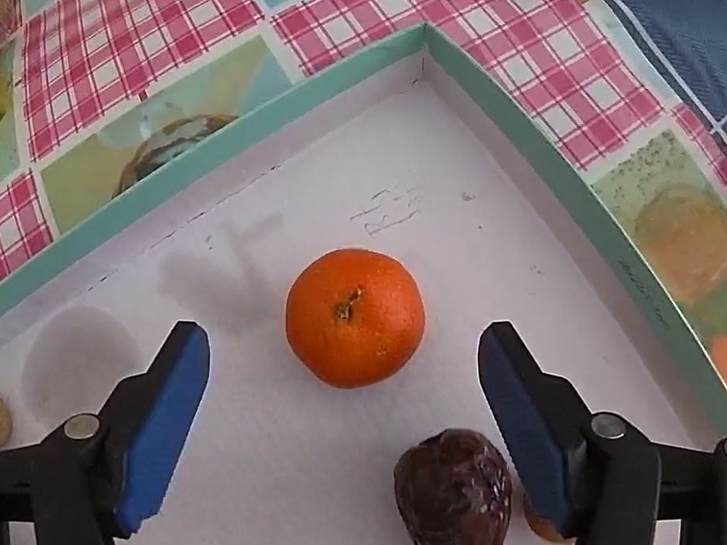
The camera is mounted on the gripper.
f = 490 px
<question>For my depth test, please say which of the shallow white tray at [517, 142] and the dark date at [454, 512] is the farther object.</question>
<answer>shallow white tray</answer>
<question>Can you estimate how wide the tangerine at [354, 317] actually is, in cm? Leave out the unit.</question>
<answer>3.8</answer>
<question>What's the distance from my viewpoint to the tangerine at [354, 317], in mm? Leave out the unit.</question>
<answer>121</answer>
